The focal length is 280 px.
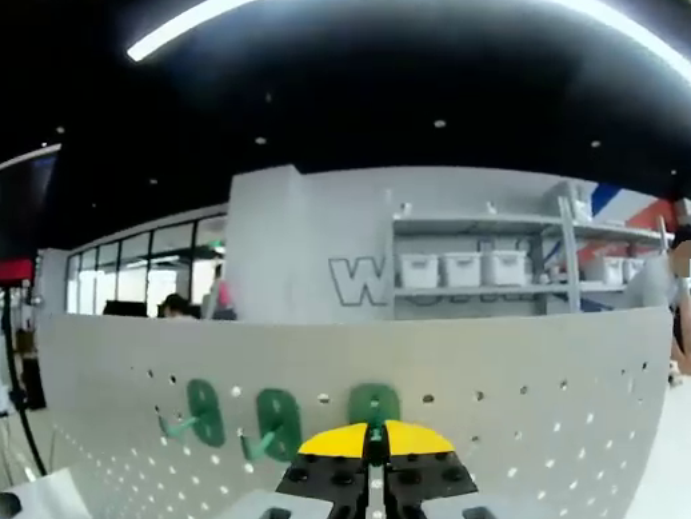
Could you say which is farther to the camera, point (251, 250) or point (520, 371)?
point (251, 250)

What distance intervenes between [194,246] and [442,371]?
13.816 ft

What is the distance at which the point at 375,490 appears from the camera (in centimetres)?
11.6

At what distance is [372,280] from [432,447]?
2.582 metres

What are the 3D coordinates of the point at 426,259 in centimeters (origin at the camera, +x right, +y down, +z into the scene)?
(57.4, -0.5, 196.6)

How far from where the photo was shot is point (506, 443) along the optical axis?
4.21 inches

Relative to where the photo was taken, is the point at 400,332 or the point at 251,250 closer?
the point at 400,332

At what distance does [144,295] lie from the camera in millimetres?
3724

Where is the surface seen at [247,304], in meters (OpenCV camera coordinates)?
(-0.957, 0.419, 2.609)

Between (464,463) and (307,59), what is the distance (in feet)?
7.296

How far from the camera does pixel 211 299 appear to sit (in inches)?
97.56

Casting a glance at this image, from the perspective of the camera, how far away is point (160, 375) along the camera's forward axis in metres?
0.149

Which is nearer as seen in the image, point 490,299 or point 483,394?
point 483,394

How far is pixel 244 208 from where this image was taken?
2.831 m

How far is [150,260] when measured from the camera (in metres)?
3.847

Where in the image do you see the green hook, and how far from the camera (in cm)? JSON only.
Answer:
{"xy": [374, 406], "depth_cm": 12.2}

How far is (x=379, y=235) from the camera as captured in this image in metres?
2.706

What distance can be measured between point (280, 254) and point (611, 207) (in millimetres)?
3828

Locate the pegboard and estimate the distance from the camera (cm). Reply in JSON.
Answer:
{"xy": [544, 402], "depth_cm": 10.7}
